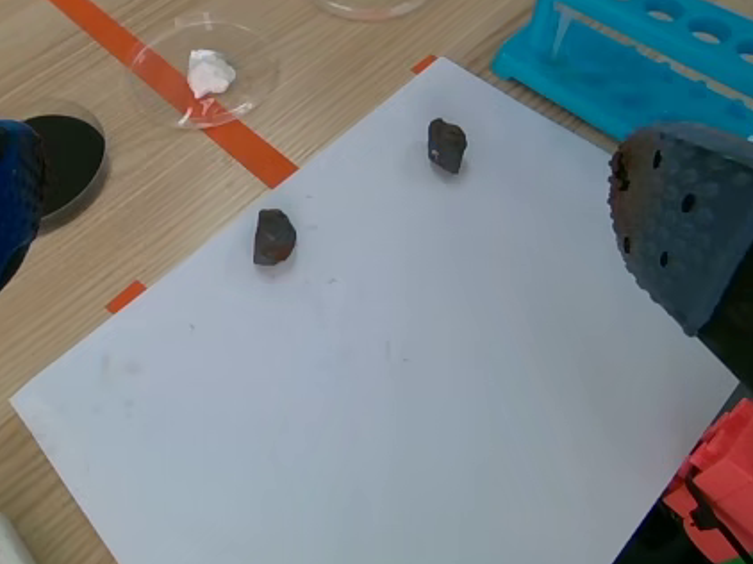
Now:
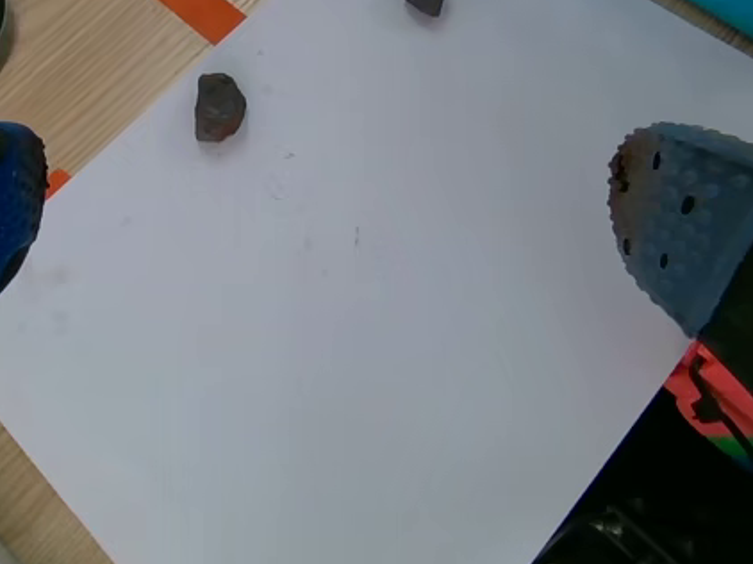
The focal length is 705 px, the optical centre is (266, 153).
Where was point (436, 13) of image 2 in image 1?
[455, 171]
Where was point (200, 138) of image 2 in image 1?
[257, 261]
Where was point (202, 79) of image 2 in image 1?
[262, 213]
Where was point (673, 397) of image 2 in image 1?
[673, 505]
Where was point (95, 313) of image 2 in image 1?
[160, 402]
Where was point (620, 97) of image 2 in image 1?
[612, 244]
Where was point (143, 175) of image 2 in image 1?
[208, 290]
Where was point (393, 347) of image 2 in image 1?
[418, 445]
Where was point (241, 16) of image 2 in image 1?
[295, 168]
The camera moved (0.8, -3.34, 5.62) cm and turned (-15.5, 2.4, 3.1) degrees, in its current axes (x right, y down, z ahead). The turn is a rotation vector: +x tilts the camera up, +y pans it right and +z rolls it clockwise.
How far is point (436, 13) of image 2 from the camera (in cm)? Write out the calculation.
Same point in image 1: (455, 171)
Lens distortion: small
Corrected for the turn = (455, 171) rotated by (15.5, -2.4, -3.1) degrees = (425, -32)
Disparity in y = -32 − 13 = -45 px
Pixels from centre = -32 − 153 = -185 px
Depth = (focal length × move down − pixels from centre × move ahead) ÷ disparity = (705 × (-3.34) − (-185) × 5.62) ÷ (-45) = (-2354.7 − (-1039.7)) ÷ (-45) = -1315 ÷ (-45) = 29.2 cm
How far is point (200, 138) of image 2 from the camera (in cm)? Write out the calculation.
Same point in image 1: (257, 261)
Lens distortion: small
Corrected for the turn = (257, 261) rotated by (15.5, -2.4, -3.1) degrees = (228, 70)
Disparity in y = 70 − 138 = -68 px
Pixels from centre = 70 − 153 = -83 px
Depth = (focal length × move down − pixels from centre × move ahead) ÷ disparity = (705 × (-3.34) − (-83) × 5.62) ÷ (-68) = (-2354.7 − (-466.46)) ÷ (-68) = -1888.24 ÷ (-68) = 27.8 cm
